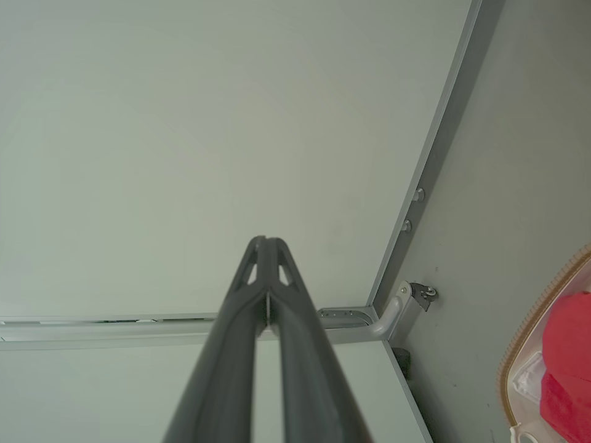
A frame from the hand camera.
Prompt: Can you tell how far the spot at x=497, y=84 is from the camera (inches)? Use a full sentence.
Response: The estimated depth of the spot at x=497, y=84 from the camera is 23.0 in.

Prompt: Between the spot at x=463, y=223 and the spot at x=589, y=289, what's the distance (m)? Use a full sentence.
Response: The actual distance between the spot at x=463, y=223 and the spot at x=589, y=289 is close to 0.343 m.

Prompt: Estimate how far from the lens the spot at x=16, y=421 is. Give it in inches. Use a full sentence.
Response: The spot at x=16, y=421 has a depth from the camera of 21.0 in.

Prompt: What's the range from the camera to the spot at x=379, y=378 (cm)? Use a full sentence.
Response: The distance between the lens and the spot at x=379, y=378 is 74.9 cm.

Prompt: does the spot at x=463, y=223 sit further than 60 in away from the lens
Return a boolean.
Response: false

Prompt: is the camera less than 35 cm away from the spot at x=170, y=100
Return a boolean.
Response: false

